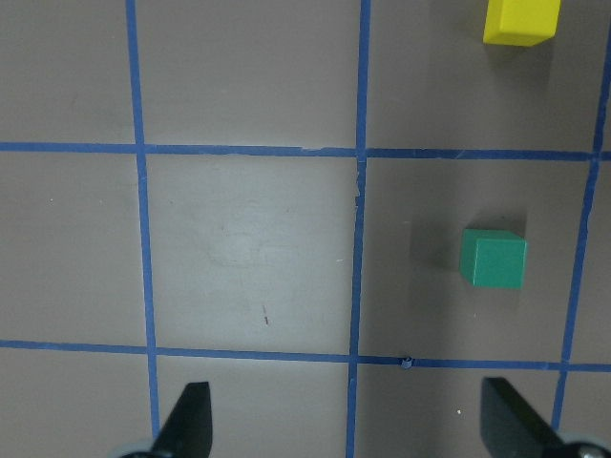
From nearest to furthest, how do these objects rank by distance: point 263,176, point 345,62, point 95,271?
point 345,62 → point 263,176 → point 95,271

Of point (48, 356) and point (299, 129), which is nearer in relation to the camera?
point (299, 129)

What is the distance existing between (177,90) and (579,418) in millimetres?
591

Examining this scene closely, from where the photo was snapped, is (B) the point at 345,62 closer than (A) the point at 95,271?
Yes

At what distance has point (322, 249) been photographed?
0.495 metres

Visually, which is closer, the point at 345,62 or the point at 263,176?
the point at 345,62

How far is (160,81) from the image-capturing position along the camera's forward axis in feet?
1.510

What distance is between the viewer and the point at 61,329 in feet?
1.763

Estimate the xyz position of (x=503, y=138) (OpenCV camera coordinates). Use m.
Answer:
(0.195, -0.091, 0.457)

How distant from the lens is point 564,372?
514 mm

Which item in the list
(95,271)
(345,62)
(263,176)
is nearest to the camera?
(345,62)

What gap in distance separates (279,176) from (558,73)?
298 mm

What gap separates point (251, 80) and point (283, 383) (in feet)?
1.143

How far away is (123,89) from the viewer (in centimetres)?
46.4

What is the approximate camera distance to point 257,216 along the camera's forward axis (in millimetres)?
490

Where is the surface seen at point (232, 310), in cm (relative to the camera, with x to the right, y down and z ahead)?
(-9.4, 9.6, 51.9)

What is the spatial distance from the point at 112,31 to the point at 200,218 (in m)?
0.209

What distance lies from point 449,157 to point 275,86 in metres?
0.194

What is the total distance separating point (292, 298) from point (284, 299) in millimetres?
10

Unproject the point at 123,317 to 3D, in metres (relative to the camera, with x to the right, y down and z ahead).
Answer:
(-0.225, 0.106, 0.529)

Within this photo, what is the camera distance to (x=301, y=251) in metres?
0.497

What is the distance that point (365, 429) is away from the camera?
0.547m

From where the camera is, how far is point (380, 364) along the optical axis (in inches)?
20.65
